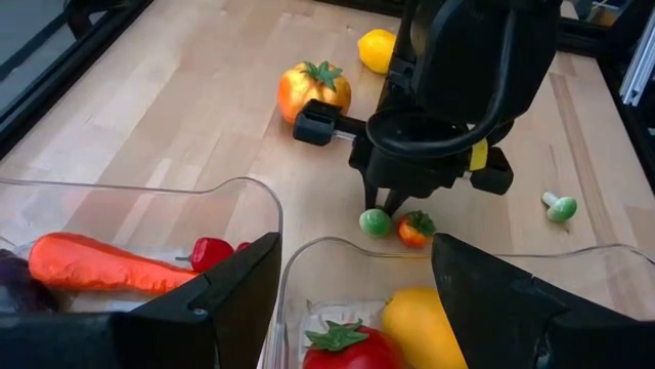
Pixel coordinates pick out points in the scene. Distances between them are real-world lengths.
Pixel (x=575, y=160) and pixel (x=427, y=125) sit about 299 mm from each other.
The depth of pixel (x=575, y=160) is 398 mm.
Pixel (x=572, y=303) has a depth from the camera of 62 mm.
The direct distance between pixel (x=313, y=180) and pixel (x=518, y=314) works out to 290 mm.
The depth of pixel (x=144, y=147) is 351 mm.
Relative to the camera, pixel (x=518, y=314) sits at a depth of 65 mm.
In camera coordinates, pixel (x=593, y=255) has a depth of 330 mm.
The distance from the camera to pixel (x=427, y=125) comes out to 214 mm.
